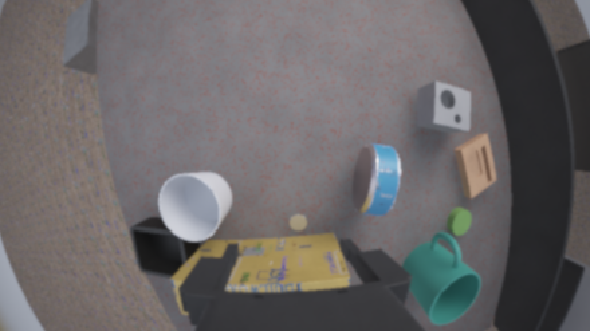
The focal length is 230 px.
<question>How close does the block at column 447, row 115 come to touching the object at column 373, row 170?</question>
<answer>approximately 7 cm</answer>
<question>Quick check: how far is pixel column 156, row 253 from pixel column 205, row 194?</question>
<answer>approximately 16 cm</answer>
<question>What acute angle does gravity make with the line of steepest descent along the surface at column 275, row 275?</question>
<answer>approximately 0 degrees</answer>
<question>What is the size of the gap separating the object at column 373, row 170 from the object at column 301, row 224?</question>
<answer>approximately 7 cm</answer>
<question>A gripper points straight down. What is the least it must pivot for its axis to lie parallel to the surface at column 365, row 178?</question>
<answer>approximately 1 degree</answer>
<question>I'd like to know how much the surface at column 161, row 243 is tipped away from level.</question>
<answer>approximately 1 degree</answer>
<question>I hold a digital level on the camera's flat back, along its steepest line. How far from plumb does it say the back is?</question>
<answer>approximately 84 degrees</answer>
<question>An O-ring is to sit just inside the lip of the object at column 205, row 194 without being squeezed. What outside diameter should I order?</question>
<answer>approximately 8 cm</answer>
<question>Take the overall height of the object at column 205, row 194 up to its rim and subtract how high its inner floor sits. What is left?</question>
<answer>approximately 6 cm</answer>
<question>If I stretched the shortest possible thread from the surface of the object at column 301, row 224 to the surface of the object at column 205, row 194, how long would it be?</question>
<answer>approximately 9 cm</answer>
